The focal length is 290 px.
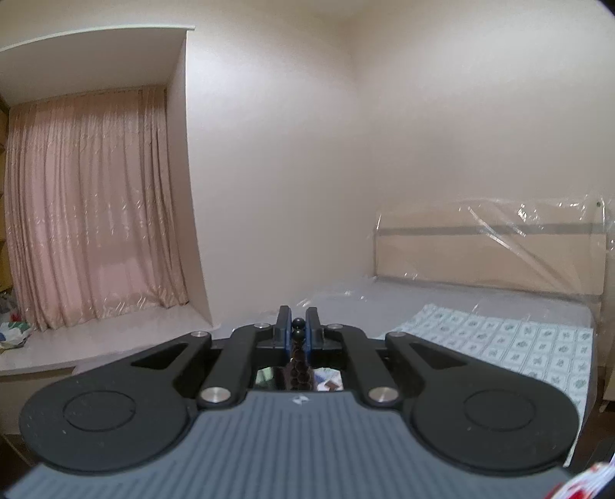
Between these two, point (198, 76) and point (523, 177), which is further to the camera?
point (198, 76)

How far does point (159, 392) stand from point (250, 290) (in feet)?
5.00

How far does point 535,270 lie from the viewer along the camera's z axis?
109.6 cm

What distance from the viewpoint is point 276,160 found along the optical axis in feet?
5.36

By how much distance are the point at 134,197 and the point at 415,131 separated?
2033 mm

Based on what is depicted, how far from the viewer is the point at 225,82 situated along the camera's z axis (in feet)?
4.71

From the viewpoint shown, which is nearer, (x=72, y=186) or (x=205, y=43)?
(x=205, y=43)

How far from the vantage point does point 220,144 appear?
1.45m

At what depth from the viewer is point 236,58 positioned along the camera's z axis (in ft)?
4.80

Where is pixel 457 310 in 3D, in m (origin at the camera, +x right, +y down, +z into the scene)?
(0.733, 0.316, 1.169)

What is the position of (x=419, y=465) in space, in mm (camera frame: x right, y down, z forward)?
(22, 41, 37)

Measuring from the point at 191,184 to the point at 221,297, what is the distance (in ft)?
2.00

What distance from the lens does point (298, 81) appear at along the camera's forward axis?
1.70 meters

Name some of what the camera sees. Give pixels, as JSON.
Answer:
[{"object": "dark beaded necklace", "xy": [296, 341]}]

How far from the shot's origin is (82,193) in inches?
64.18

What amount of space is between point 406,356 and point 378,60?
2.26 meters

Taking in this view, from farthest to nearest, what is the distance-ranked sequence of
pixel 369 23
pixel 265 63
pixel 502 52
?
pixel 369 23 → pixel 265 63 → pixel 502 52

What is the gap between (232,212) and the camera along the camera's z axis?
59.05 inches
